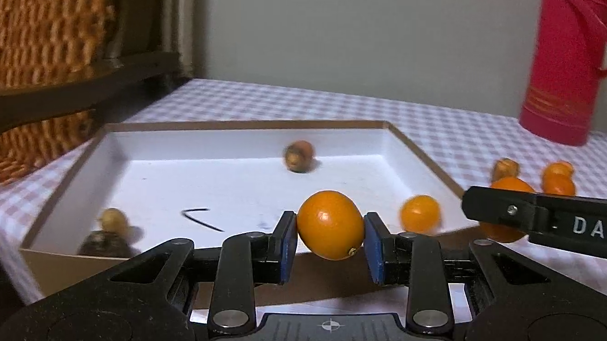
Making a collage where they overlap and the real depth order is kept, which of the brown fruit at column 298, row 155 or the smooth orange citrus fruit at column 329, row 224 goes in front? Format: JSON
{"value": "the smooth orange citrus fruit"}
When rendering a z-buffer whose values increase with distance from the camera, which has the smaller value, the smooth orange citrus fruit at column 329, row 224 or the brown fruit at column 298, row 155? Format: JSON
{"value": "the smooth orange citrus fruit"}
